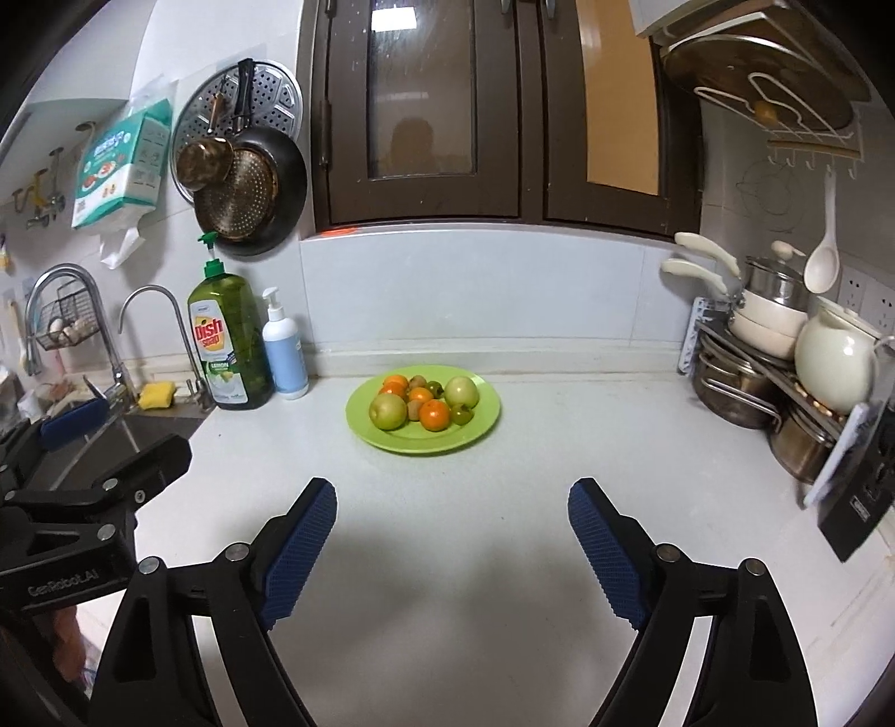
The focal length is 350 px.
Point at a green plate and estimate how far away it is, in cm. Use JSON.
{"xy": [408, 440], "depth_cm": 42.7}
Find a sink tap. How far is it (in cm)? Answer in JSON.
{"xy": [203, 395], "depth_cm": 51.2}
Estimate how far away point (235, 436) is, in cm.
44.3
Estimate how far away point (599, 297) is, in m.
0.546
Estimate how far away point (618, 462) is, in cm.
39.6
